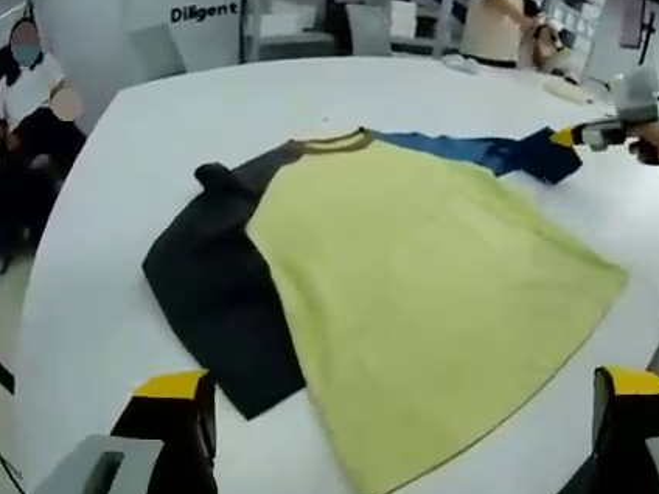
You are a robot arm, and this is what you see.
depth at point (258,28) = 1.700 meters
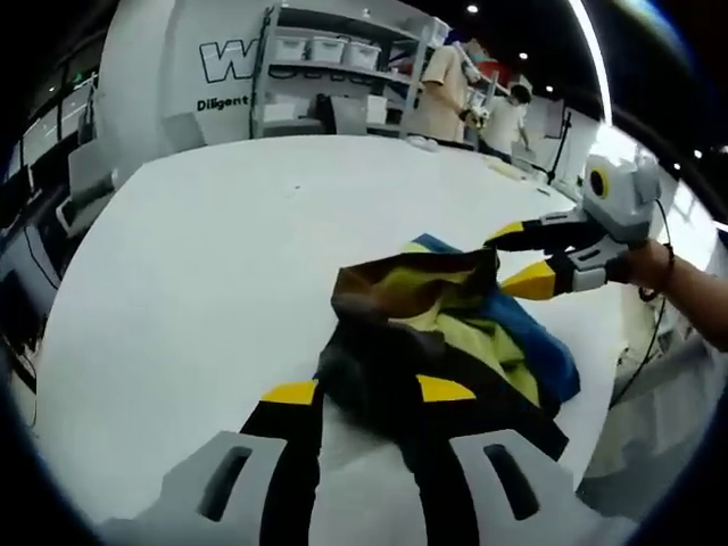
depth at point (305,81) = 1.500 meters
